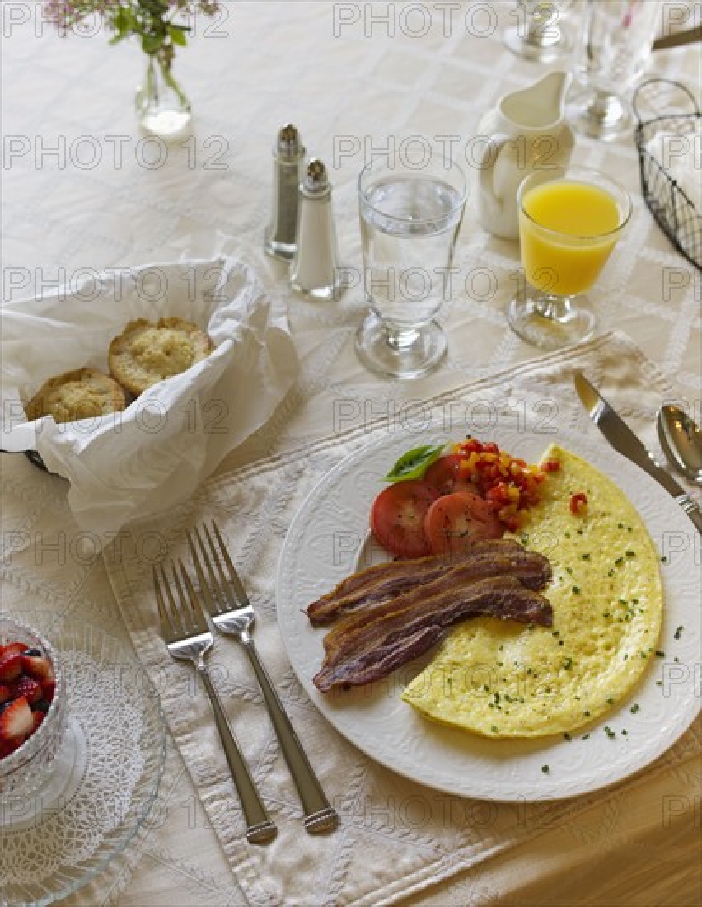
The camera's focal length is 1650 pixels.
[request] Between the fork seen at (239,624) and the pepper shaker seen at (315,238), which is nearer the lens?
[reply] the fork
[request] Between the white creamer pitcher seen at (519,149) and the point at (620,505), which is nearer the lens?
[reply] the point at (620,505)
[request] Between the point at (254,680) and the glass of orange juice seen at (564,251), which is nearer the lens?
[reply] the point at (254,680)
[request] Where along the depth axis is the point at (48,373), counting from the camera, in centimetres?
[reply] approx. 102.6 centimetres
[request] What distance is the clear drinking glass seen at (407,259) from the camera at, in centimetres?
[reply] approx. 102.8 centimetres
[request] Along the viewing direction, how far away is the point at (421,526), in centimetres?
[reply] approx. 94.0 centimetres
